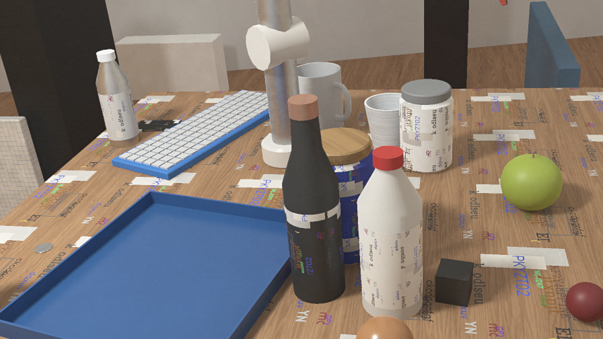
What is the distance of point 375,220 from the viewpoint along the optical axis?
25.08 inches

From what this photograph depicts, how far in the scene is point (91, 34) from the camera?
2241mm

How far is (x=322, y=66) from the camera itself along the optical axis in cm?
117.1

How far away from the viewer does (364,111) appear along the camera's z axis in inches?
47.98

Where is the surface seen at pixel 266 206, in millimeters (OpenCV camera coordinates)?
(-50, 52, 930)

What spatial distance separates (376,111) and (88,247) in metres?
0.467

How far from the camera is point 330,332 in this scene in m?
0.679

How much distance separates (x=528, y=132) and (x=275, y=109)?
0.422 meters

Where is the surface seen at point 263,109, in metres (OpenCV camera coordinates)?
(-0.072, -0.114, 1.229)

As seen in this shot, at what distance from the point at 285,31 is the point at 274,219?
0.916 feet

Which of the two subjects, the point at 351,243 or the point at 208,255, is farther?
the point at 208,255

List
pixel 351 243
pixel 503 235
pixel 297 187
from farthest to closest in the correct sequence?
pixel 503 235 → pixel 351 243 → pixel 297 187

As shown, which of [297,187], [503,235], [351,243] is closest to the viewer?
[297,187]

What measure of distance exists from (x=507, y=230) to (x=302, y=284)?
0.929 ft

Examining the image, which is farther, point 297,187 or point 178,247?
point 178,247

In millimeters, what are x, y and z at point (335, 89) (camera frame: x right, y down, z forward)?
(58, -138, 1119)

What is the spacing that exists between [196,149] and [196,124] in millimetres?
112

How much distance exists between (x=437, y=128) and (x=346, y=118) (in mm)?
216

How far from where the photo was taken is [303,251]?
69.5cm

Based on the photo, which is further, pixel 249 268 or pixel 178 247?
pixel 178 247

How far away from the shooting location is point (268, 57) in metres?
0.947

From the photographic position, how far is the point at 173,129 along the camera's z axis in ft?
3.859

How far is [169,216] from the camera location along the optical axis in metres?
0.922
